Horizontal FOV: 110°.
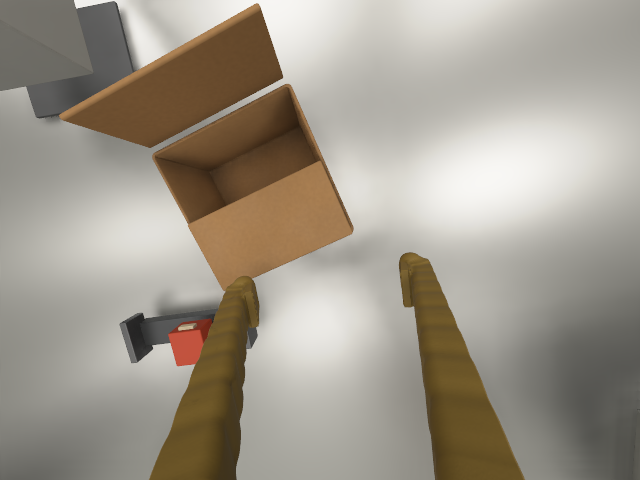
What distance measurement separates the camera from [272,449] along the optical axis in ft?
1.566

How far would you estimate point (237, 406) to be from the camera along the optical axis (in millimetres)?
101

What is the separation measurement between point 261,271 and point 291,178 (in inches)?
4.49

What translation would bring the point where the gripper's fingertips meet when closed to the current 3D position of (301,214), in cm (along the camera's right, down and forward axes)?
(-2.9, -7.3, 2.9)

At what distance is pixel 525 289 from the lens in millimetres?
410

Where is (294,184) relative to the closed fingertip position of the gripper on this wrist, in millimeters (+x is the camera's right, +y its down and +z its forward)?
(-36, -106, 24)

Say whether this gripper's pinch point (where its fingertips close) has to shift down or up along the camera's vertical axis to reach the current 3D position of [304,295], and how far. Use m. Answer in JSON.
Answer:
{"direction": "down", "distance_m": 0.059}

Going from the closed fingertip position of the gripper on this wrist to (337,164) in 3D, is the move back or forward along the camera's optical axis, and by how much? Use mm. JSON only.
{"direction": "forward", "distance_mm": 153}

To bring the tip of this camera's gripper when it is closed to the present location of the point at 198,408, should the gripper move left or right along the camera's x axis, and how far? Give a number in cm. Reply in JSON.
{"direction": "left", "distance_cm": 5.1}

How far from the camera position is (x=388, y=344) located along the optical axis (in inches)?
17.05

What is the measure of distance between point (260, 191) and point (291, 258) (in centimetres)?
8.4

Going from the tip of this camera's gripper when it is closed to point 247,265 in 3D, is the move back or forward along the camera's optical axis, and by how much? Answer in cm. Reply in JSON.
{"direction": "forward", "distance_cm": 4.0}

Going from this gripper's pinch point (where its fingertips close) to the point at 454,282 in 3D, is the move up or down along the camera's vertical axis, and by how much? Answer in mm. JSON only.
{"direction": "down", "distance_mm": 33}

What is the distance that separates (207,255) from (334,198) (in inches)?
6.45

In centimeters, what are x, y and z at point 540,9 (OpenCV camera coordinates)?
(33.1, -34.6, 34.1)

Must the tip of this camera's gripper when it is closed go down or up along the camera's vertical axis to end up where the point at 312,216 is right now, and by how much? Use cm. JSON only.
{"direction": "up", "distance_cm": 7.0}

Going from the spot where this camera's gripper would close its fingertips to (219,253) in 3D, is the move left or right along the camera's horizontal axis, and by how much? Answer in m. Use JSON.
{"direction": "left", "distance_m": 0.126}

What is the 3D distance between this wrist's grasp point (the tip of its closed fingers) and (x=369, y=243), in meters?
0.195

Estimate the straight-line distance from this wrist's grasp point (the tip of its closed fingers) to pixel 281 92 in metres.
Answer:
0.215

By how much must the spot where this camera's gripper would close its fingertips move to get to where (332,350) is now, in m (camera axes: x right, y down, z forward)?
(0.017, 0.170, 0.208)
